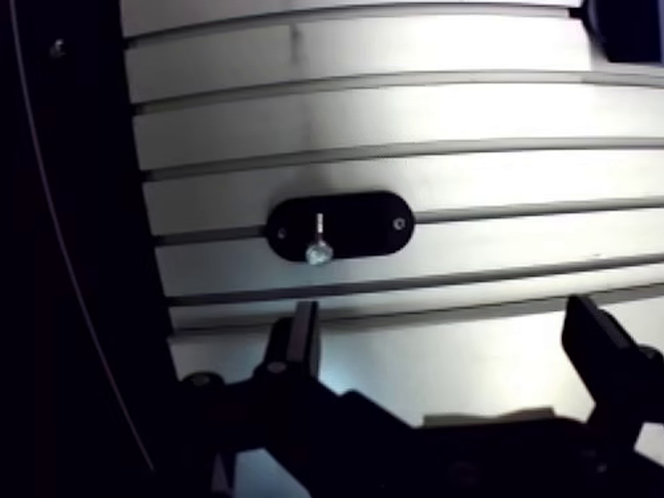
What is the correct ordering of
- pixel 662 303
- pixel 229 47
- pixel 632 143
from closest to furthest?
pixel 229 47, pixel 632 143, pixel 662 303

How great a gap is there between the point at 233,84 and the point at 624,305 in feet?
1.156

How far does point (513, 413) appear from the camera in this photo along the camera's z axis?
15.88 inches

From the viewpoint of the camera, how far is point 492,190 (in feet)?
1.172

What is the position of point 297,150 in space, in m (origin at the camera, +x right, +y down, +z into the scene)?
(-0.024, -0.069, 0.349)

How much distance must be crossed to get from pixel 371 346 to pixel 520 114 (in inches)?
8.06

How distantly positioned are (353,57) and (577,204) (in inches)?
8.05

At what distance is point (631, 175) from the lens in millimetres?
351

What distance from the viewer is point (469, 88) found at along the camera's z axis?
335 mm

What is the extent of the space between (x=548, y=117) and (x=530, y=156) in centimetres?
3.3

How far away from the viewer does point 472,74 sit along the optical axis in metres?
0.337

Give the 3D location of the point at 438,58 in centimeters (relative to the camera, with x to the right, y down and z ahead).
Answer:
(7.2, -13.1, 32.9)

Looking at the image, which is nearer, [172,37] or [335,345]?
[172,37]

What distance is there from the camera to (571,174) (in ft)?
1.156

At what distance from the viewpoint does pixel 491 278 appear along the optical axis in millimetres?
382

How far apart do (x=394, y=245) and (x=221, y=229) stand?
4.99 inches

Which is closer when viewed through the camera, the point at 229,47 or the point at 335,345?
the point at 229,47

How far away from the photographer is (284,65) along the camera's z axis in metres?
0.331

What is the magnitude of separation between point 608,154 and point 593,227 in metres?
0.060

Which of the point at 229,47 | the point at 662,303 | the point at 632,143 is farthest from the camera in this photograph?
the point at 662,303

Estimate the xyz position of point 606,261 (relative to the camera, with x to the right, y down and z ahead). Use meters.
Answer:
(0.227, 0.010, 0.378)

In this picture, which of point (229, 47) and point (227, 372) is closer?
point (229, 47)

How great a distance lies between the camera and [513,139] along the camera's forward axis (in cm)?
35.0
